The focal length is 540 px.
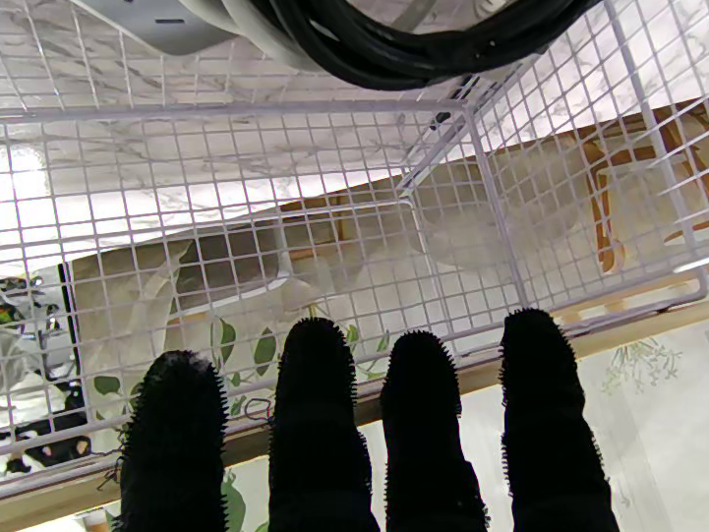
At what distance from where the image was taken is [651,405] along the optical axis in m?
0.591

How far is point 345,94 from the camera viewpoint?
1.125 feet

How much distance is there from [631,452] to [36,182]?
0.623 meters

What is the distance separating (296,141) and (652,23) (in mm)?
250

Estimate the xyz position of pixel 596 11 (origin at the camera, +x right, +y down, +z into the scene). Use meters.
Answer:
(0.142, -0.150, 0.300)

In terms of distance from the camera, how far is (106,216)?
18.21 inches

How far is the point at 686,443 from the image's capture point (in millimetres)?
569

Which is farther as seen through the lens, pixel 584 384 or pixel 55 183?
pixel 584 384

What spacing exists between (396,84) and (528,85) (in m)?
0.256

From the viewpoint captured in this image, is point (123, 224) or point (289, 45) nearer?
point (289, 45)

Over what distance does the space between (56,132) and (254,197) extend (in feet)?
0.576

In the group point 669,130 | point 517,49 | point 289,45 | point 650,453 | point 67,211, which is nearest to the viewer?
point 289,45

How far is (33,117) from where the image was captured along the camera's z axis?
283 millimetres

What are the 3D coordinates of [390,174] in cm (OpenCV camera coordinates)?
(3.3, -7.9, 47.1)

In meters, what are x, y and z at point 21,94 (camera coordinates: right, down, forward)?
(-0.153, -0.080, 0.283)

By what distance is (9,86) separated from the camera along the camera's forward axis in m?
0.277

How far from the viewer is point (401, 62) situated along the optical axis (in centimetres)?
14.9

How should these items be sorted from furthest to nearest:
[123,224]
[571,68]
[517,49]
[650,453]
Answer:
[650,453], [123,224], [571,68], [517,49]

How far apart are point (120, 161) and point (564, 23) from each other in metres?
0.297

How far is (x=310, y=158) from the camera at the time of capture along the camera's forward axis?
0.428 metres

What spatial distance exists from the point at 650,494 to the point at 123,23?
657 millimetres

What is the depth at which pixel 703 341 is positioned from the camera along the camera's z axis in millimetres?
599

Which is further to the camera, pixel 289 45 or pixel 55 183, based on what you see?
pixel 55 183
